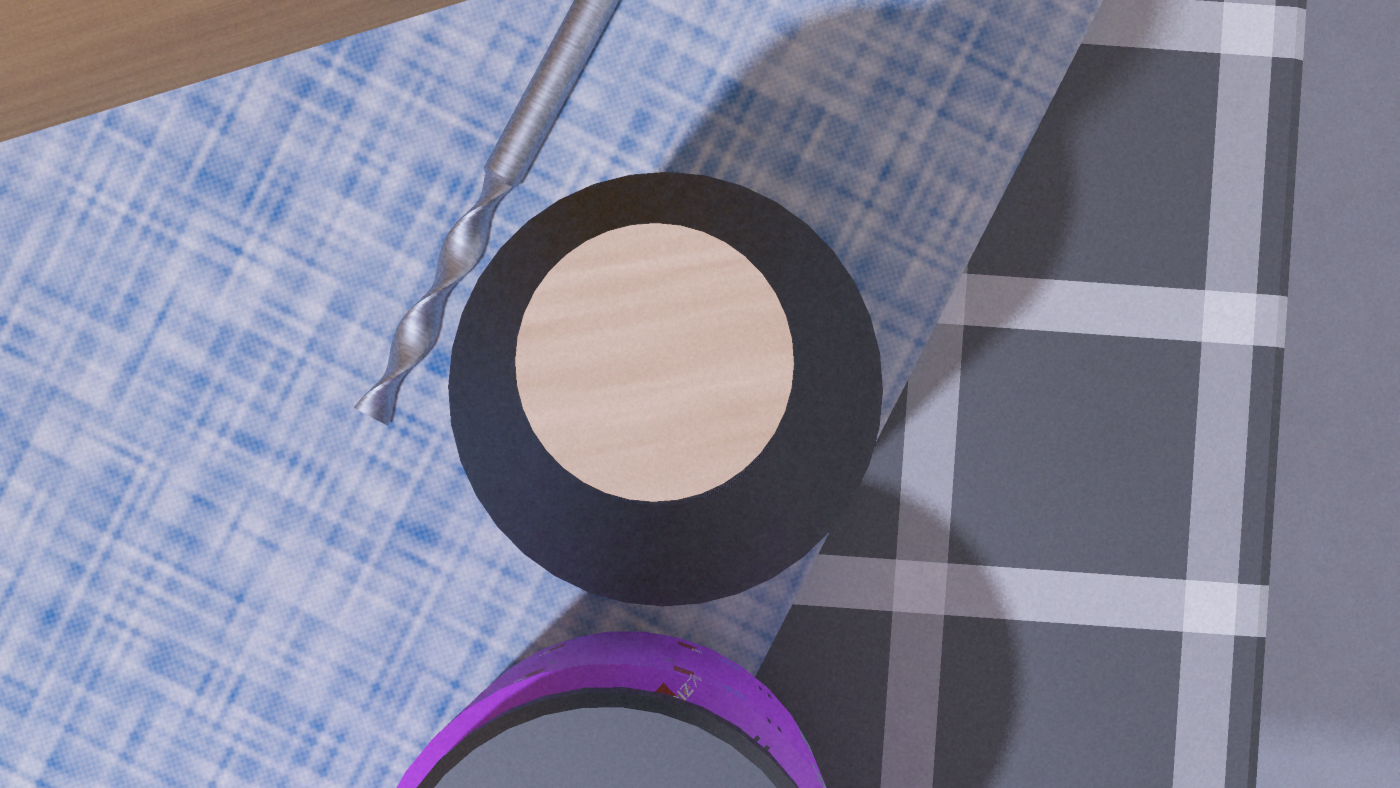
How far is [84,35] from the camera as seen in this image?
492 millimetres

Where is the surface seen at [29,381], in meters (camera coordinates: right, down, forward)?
(-0.123, -0.002, 0.563)

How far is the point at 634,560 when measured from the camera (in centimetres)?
40.6

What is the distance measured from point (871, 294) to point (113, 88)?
14.1cm

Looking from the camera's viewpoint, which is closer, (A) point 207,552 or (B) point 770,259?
(B) point 770,259

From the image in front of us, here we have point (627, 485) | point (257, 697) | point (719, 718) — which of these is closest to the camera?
point (627, 485)

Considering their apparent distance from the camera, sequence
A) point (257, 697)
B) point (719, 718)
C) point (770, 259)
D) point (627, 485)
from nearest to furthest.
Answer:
1. point (627, 485)
2. point (770, 259)
3. point (719, 718)
4. point (257, 697)

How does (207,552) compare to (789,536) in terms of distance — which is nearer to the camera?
(789,536)

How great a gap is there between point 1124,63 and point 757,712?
169mm

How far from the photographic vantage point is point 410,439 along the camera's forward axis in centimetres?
56.2

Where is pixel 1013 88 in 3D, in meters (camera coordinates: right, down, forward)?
(0.057, -0.056, 0.564)

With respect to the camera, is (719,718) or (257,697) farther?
(257,697)

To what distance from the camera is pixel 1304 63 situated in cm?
150.3

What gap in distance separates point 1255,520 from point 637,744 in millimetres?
172

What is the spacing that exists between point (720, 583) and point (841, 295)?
0.042 metres

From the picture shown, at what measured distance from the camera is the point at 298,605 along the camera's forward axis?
0.561 metres

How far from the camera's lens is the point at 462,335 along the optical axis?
0.421 metres

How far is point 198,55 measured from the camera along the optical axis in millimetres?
538

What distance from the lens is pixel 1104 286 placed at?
56.5 cm

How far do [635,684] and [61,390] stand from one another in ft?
0.526

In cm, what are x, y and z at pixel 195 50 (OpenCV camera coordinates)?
(-8.7, -5.9, 53.3)

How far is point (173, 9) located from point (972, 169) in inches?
6.03

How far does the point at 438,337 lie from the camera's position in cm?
56.3
